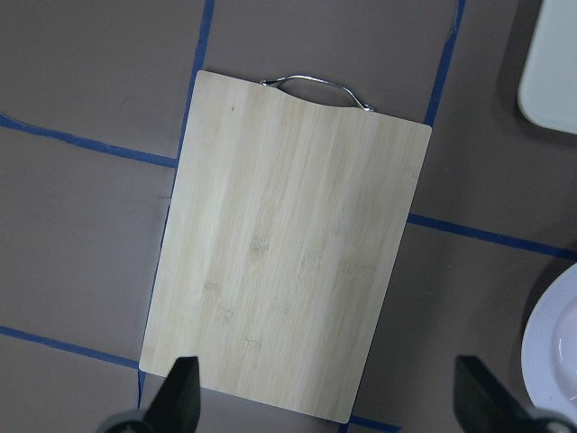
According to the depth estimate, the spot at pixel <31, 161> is 18 inches from the camera.
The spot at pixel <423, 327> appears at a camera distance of 18 inches.
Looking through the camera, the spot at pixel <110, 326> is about 19 inches away.
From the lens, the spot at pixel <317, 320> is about 18 inches away.
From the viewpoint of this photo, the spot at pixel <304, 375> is 18 inches away.
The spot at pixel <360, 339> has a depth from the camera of 18 inches.
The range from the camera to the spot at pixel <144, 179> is 18 inches.
